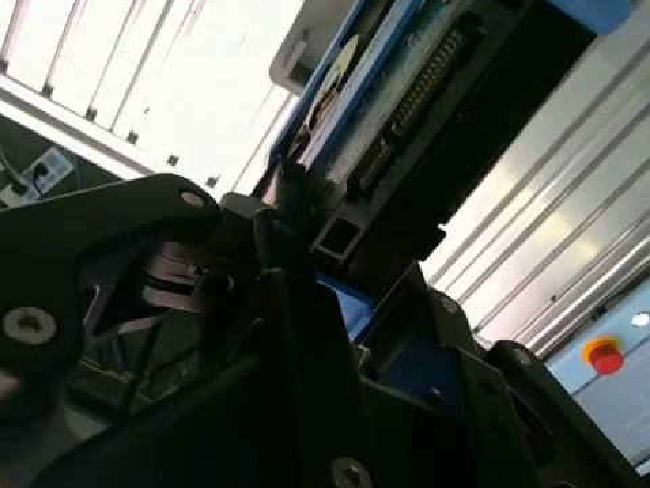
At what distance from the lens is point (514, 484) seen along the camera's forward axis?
0.078 meters

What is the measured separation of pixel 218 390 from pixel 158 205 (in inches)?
1.61

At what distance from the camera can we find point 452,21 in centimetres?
11.0

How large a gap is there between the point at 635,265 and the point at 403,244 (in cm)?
51.3

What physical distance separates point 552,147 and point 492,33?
1.371ft

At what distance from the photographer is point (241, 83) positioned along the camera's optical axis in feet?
1.491

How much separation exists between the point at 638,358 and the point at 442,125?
1.810 ft

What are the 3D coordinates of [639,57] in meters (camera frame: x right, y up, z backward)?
(0.255, 0.151, -0.446)

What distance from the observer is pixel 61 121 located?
0.471 meters

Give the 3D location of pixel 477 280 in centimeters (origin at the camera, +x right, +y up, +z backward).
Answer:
(15.6, -3.8, -55.8)

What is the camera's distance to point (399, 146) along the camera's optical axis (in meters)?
0.118

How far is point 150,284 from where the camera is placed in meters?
0.104

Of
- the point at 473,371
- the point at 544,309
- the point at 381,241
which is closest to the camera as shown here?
the point at 473,371

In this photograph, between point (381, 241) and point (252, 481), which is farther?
point (381, 241)

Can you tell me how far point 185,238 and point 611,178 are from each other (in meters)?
0.493

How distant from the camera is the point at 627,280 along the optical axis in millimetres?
555

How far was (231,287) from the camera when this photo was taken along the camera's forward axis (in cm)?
11.3

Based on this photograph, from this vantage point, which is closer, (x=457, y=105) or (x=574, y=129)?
(x=457, y=105)

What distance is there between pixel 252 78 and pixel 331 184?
13.71 inches

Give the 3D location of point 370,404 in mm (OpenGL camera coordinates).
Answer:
(7, -26, -86)

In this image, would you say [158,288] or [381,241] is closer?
[158,288]

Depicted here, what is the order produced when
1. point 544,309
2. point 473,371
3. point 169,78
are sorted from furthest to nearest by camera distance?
point 544,309 → point 169,78 → point 473,371

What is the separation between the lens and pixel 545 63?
10.5 centimetres
